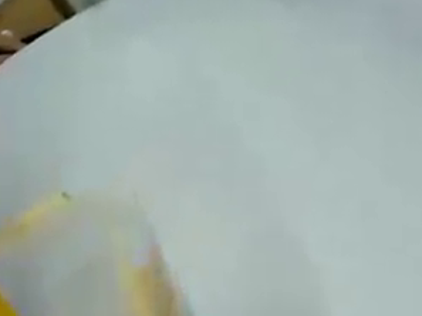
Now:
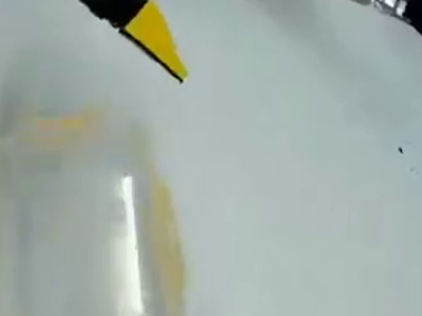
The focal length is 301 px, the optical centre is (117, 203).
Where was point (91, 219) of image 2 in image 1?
[99, 306]
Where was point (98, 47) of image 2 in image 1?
[82, 99]
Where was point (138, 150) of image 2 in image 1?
[138, 208]
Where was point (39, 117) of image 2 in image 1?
[36, 199]
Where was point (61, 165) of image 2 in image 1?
[63, 249]
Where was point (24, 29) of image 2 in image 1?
[14, 105]
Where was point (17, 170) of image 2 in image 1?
[24, 263]
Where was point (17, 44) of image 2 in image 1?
[10, 124]
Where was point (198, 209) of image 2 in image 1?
[219, 264]
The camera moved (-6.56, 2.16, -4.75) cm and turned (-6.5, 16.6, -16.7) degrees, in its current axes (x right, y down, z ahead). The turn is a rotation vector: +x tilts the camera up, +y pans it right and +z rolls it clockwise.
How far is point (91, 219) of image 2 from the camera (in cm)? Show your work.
Match in image 1: (99, 306)
Lens distortion: small
Without the rotation = (99, 306) rotated by (6.5, -16.6, 16.7) degrees = (-16, 253)
Parallax in x = -16 − 91 = -107 px
Pixels from centre = -16 − 117 = -133 px
Depth = (focal length × move right − pixels from centre × move ahead) ÷ parallax = (301 × (-6.56) − (-133) × (-4.75)) ÷ (-107) = (-1974.56 − 631.75) ÷ (-107) = -2606.31 ÷ (-107) = 24.4 cm
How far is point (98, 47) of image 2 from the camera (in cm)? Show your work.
Match in image 1: (82, 99)
Lens distortion: too large to triangulate
Estimated depth ≈ 34.5 cm
